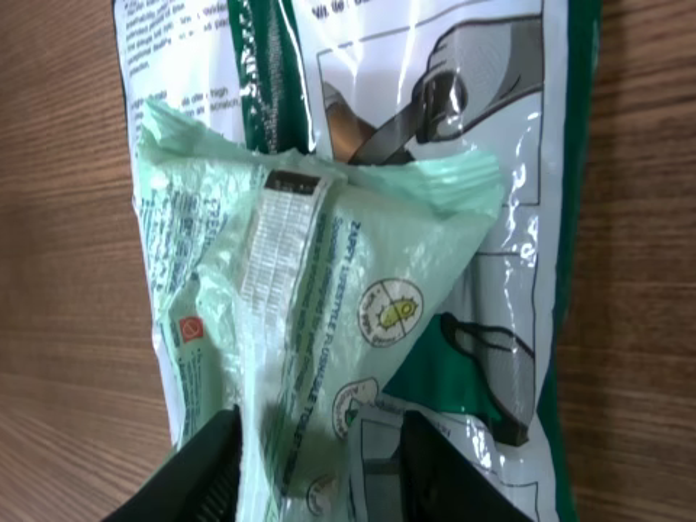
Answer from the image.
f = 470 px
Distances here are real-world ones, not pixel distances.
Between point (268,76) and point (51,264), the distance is 6in.
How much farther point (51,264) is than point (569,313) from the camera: 4in.
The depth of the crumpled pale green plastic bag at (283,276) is 3in.
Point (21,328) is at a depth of 10in.
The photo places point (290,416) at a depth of 3in.
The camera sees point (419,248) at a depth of 3in.
